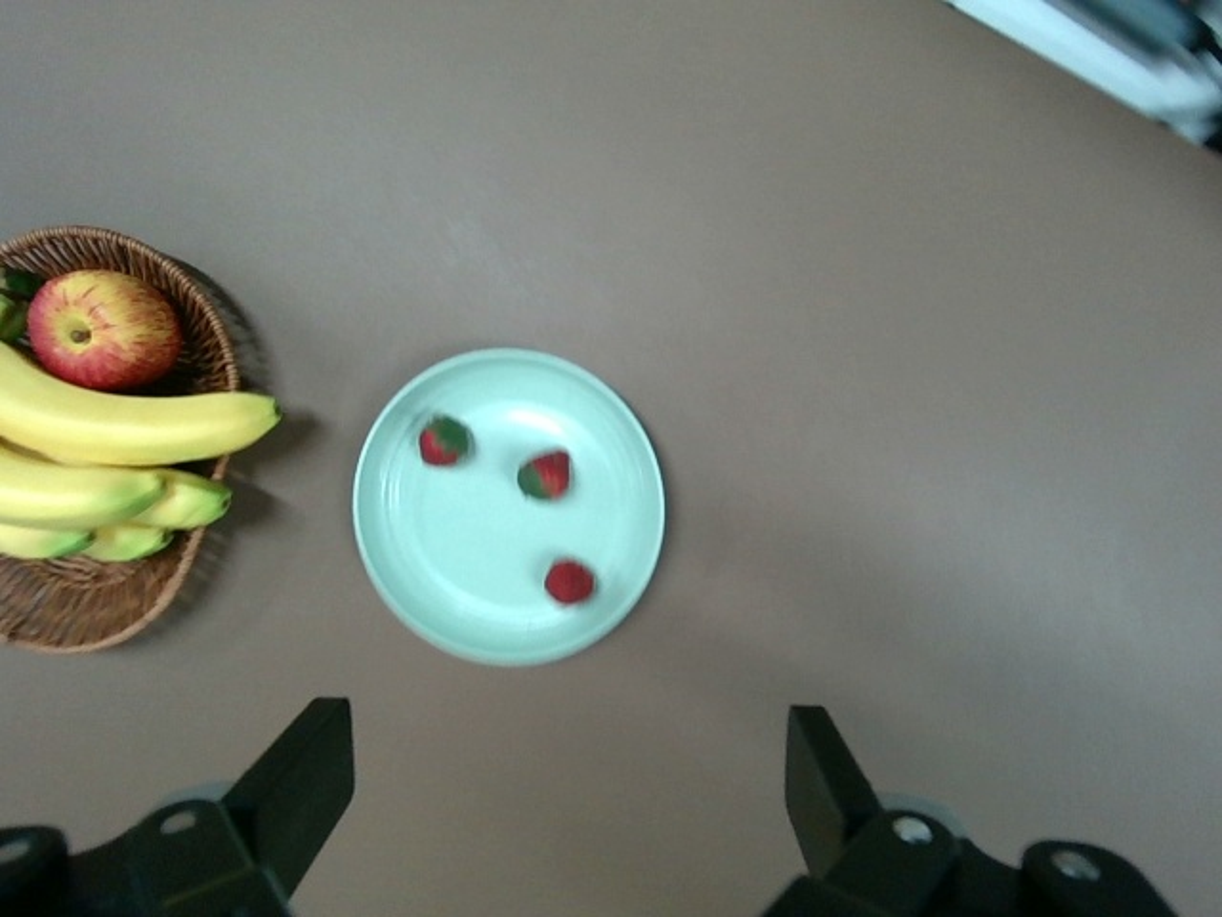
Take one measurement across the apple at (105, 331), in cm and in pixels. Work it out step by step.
Physical span ≈ 6.9 cm
Edge pixels: (105, 270), (105, 390)
Span in pixels = 390 - 270 = 120 px
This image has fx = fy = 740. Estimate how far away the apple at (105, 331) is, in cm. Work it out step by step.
Depth = focal length · physical span / span in pixels = 740 · 6.9 / 120 = 42.5 cm
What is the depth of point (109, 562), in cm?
50.3
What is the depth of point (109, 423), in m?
0.41
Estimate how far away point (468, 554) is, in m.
0.49
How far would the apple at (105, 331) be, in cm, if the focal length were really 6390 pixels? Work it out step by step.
Depth = focal length · physical span / span in pixels = 6390 · 6.9 / 120 = 367.4 cm
